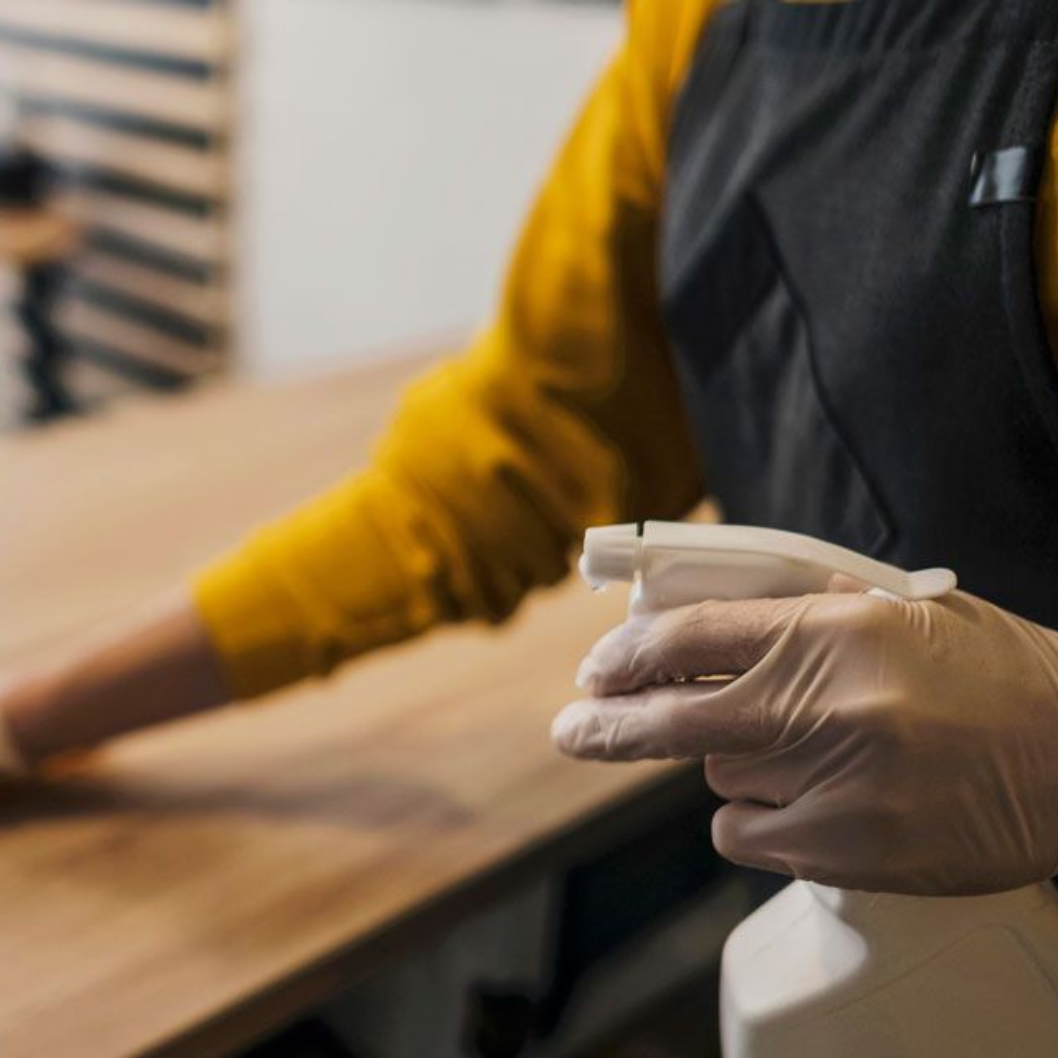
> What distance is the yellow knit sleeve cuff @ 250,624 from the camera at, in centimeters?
Maybe 108.3 centimeters.
